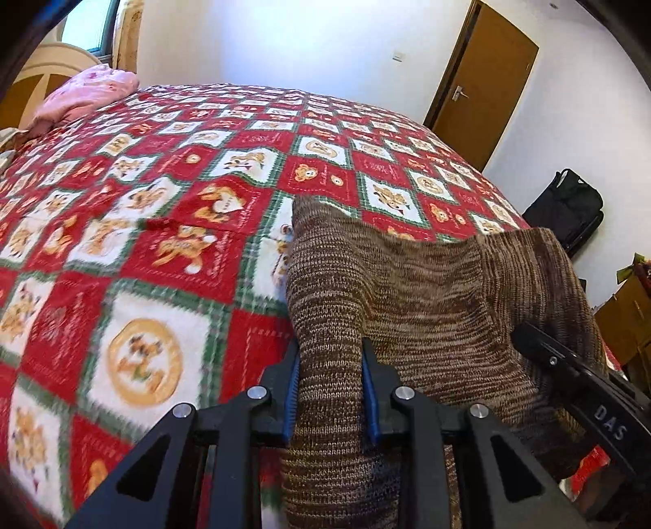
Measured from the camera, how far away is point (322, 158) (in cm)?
32.4

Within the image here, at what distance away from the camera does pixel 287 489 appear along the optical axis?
6.9 cm

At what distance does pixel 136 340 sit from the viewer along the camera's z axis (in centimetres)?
11.3

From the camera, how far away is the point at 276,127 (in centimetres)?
38.5

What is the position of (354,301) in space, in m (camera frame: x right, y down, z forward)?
(0.013, 0.010, 0.118)

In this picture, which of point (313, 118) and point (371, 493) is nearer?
point (371, 493)

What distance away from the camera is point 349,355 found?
9.8 centimetres

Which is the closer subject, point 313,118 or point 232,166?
point 232,166

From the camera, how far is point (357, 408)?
0.085m

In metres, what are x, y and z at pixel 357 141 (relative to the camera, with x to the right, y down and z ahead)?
(0.057, -0.272, 0.434)

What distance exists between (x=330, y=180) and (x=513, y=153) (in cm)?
255.4

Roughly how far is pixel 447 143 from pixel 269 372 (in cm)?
249.1

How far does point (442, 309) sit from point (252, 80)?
2132 millimetres

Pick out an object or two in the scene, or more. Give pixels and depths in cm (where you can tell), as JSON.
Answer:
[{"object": "brown knit garment", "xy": [407, 293]}, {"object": "bedspread", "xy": [171, 227], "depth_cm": 17.8}]

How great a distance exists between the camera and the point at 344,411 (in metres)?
0.084

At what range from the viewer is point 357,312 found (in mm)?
116

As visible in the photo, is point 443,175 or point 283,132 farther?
point 443,175

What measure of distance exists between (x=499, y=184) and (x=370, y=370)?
107.92 inches
